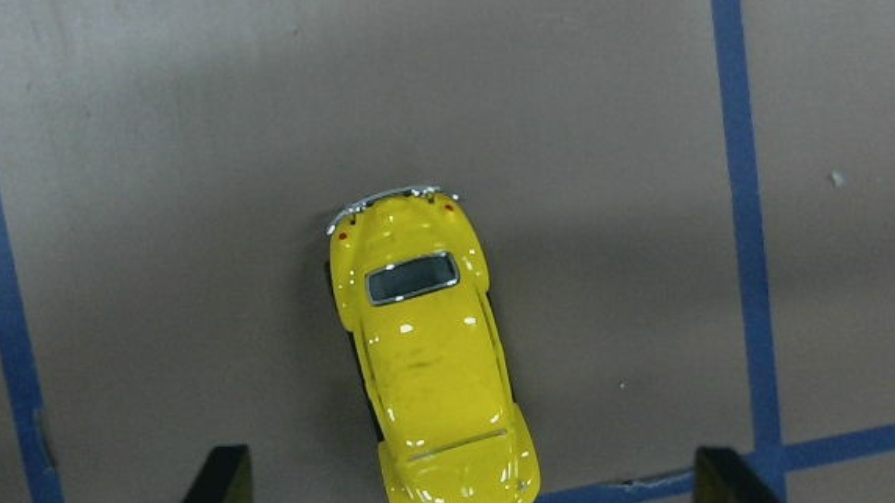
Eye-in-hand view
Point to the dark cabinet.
dark cabinet not visible
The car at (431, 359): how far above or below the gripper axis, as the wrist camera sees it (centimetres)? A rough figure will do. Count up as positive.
+1
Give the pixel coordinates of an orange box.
no orange box in view
